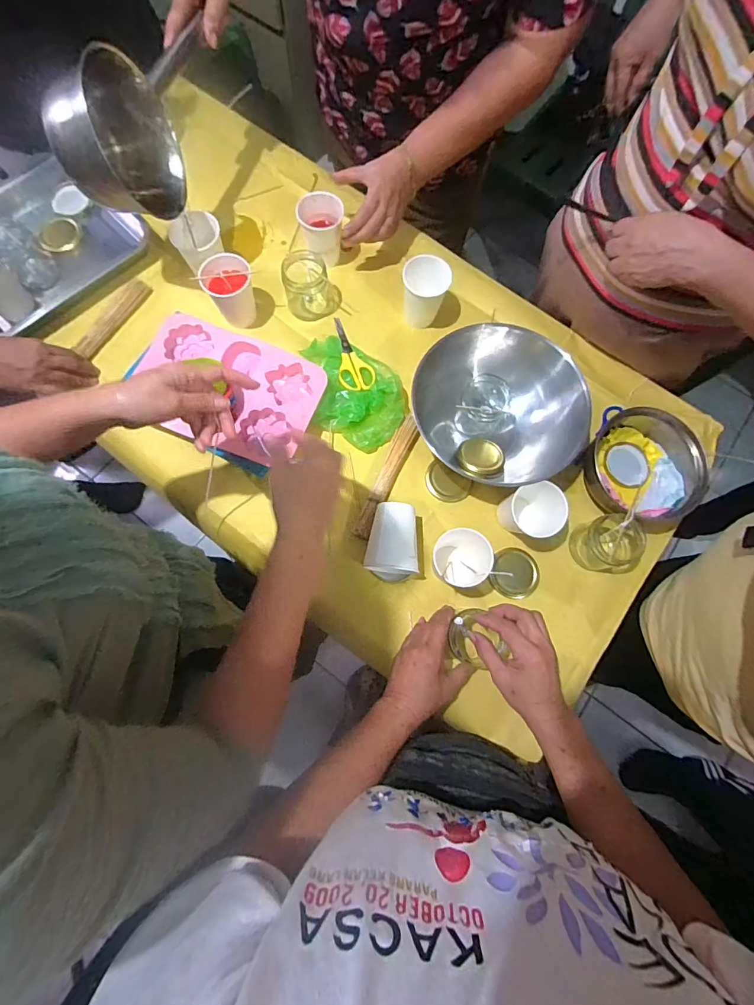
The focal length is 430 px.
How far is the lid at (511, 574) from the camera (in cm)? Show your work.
Edge pixels: (514, 547), (514, 599)
True span across the view: about 7.3 cm
Span in the image = 599 - 547 = 52 px
Depth = focal length * true span / span in the image = 430 * 7.3 / 52 = 60.4 cm
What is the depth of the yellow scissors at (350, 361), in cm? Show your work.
Edge pixels: (339, 319), (344, 389)
True span across the view: about 11.0 cm
Span in the image = sqrt((344 - 339)^2 + (389 - 319)^2) = 70 px
Depth = focal length * true span / span in the image = 430 * 11.0 / 70 = 67.6 cm
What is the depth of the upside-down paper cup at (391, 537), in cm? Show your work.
Edge pixels: (391, 501), (391, 582)
True span across the view: about 11.0 cm
Span in the image = 582 - 501 = 81 px
Depth = focal length * true span / span in the image = 430 * 11.0 / 81 = 58.4 cm
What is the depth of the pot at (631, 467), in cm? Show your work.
Edge pixels: (583, 469), (708, 469)
True span across the view: about 17.6 cm
Span in the image = 708 - 583 = 125 px
Depth = focal length * true span / span in the image = 430 * 17.6 / 125 = 60.5 cm
